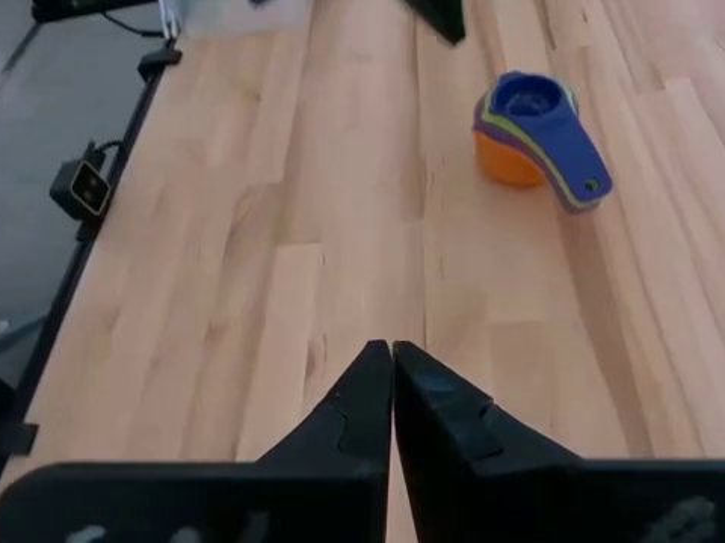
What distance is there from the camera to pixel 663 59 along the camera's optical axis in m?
0.494

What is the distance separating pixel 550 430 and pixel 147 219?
41.6 centimetres

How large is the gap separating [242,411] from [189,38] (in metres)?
0.549

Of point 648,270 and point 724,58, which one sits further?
point 724,58

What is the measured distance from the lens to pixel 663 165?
0.424 meters

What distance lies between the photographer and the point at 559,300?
14.65 inches

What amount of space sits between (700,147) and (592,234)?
13.4 cm

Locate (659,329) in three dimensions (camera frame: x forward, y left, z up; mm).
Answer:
(348, -208, -41)

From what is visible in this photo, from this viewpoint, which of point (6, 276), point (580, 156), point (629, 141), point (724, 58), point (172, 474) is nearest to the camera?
point (172, 474)

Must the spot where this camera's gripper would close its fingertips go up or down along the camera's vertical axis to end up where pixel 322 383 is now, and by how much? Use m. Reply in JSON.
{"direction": "down", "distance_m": 0.065}

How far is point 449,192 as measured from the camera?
447 mm

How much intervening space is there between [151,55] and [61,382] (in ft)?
1.533

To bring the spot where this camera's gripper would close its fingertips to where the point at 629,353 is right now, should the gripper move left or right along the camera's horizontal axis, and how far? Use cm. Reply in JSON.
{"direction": "right", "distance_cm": 17.7}

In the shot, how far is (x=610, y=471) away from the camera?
0.118 feet

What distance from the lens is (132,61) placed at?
233.1 centimetres

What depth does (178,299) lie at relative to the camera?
433mm

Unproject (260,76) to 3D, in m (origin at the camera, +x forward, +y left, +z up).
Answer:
(0.594, 0.125, 0.238)

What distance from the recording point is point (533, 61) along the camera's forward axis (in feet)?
1.726

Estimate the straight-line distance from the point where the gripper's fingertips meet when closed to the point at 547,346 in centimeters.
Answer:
27.8

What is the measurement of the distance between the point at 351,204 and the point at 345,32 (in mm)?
285

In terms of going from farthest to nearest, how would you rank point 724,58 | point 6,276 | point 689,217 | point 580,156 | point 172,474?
point 6,276 > point 724,58 > point 689,217 > point 580,156 > point 172,474

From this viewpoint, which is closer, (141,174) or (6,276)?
(141,174)

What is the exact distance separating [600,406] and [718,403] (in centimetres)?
7.1

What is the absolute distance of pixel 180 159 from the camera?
0.537 metres

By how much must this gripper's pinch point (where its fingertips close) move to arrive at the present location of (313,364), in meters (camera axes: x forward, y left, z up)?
(0.269, 0.045, -0.052)

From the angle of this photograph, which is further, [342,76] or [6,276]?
[6,276]

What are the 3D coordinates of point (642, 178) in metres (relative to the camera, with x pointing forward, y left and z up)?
(0.420, -0.237, 0.079)
